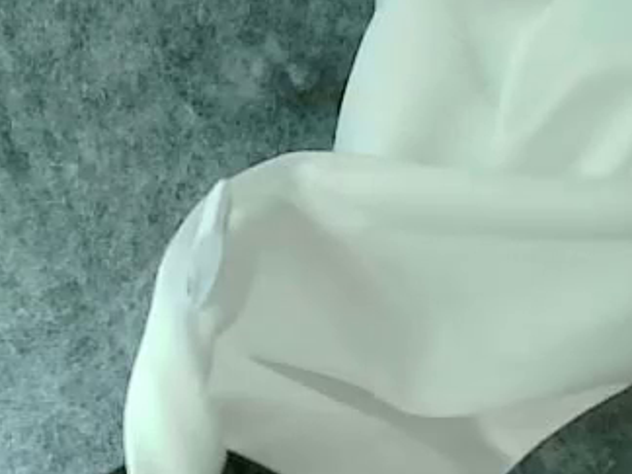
Operator: Estimate the camera's range to pixel (480,279). Measure in m.
Robot: 0.144 metres
Operator: How far does the camera sit from pixel (459,67)? Measure in m.
Robot: 0.149 metres
Operator: Is pixel (32,61) at a shallower depth than pixel (494,133)? Return a boolean.
Robot: false
Operator: Looking at this photo, what's the depth of pixel (289,316)? Measure in m.
Robot: 0.146 metres
Operator: Tell me how far it is between pixel (32,61) and pixel (157,395). Measure in m.
Robot: 0.086 metres
Operator: Depth estimate for pixel (420,61), please. Measure in m.
Robot: 0.149 metres
